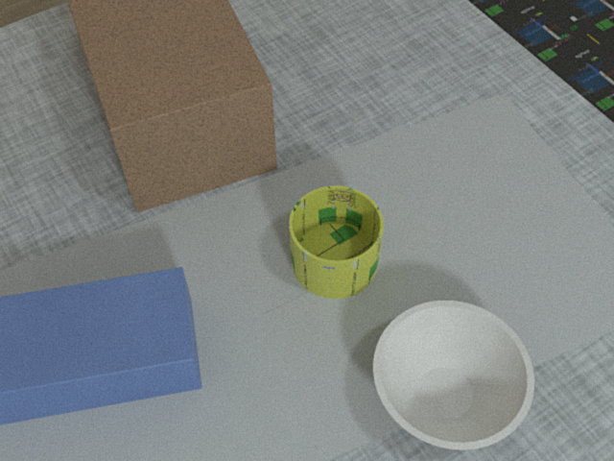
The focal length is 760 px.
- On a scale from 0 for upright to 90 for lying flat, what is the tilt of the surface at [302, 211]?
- 0 degrees.
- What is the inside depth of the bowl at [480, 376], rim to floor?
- 3.5 centimetres.
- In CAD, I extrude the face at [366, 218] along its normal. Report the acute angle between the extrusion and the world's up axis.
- 89 degrees.
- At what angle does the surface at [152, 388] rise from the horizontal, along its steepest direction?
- 90 degrees.
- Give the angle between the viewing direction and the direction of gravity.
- 34 degrees.
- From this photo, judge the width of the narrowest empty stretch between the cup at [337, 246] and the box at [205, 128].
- 6.4 centimetres.
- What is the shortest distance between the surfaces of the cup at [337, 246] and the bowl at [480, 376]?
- 4.3 centimetres.
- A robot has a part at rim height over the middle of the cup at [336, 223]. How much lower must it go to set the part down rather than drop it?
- 4.3 centimetres.
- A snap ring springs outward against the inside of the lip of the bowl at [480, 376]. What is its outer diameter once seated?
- 8.9 centimetres.
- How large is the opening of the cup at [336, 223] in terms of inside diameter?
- 6.0 centimetres.
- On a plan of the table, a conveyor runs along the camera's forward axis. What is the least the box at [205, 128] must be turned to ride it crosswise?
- 68 degrees.
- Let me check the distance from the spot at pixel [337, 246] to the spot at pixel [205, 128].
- 12.7 centimetres.
